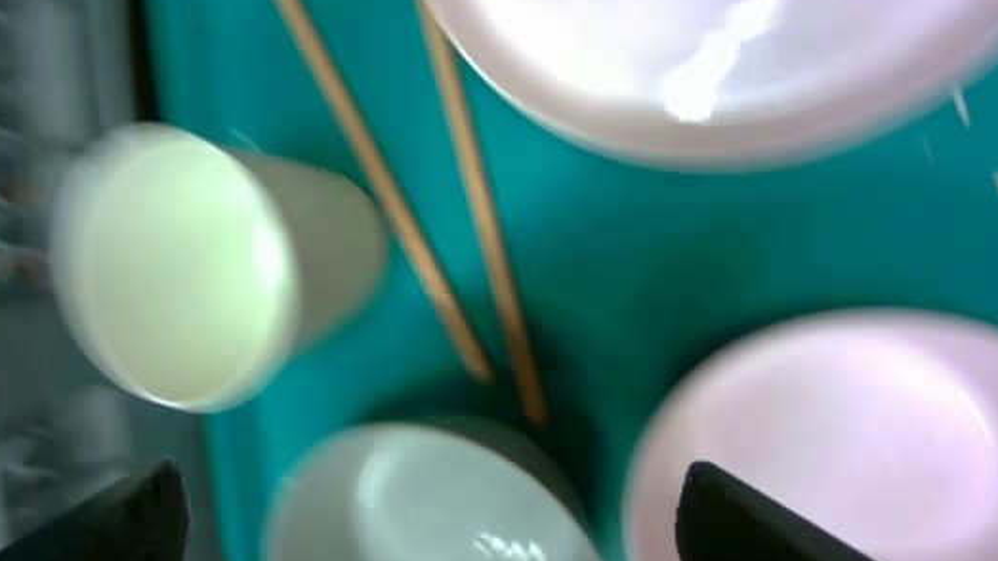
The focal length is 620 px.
**is the teal tray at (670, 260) on the gripper's right side
(A) No
(B) Yes**
B

**Does the hand's line of travel pass the white cup at (191, 300) at a distance of 0.04 m or less?
(A) Yes
(B) No**
B

**In gripper-forward terms, how far away is the white cup at (191, 300) from the tips?
(A) 0.40 m
(B) 0.10 m
(C) 0.20 m**
B

**So how far away from us is the teal tray in this picture?
(A) 0.09 m
(B) 0.20 m
(C) 0.13 m
(D) 0.31 m**
B

